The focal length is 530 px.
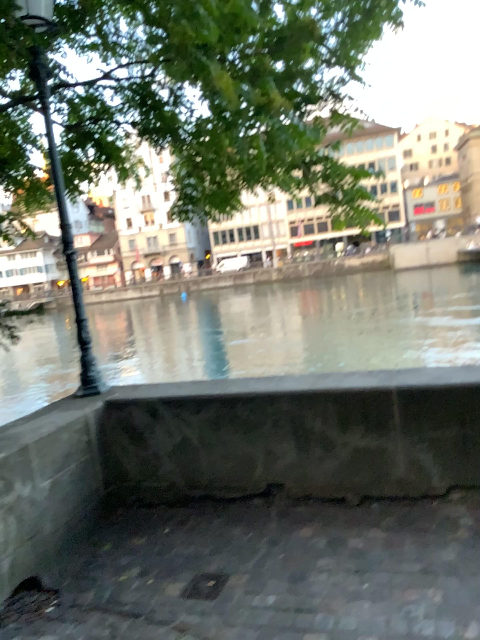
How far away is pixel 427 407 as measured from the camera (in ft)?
9.91

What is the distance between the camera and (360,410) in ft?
10.3

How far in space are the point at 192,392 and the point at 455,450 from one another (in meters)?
1.67

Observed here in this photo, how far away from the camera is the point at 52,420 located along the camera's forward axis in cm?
314

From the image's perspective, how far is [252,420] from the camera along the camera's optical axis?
11.1ft

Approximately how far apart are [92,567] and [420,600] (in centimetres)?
179

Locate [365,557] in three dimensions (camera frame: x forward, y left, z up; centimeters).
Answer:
(263, -63, -122)

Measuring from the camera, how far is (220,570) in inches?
108

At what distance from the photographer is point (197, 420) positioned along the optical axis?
352 cm

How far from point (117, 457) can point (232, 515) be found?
3.02 feet

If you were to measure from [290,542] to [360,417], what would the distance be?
2.69ft

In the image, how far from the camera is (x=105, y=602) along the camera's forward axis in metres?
2.66

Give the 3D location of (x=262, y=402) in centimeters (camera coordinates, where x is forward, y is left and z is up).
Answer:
(335, -15, -57)

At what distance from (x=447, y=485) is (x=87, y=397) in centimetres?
238

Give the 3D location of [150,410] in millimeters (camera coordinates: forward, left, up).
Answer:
(3615, 608, -664)

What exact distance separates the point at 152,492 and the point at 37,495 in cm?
92

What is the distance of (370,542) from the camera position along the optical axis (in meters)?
2.76

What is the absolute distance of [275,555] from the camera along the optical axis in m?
2.79
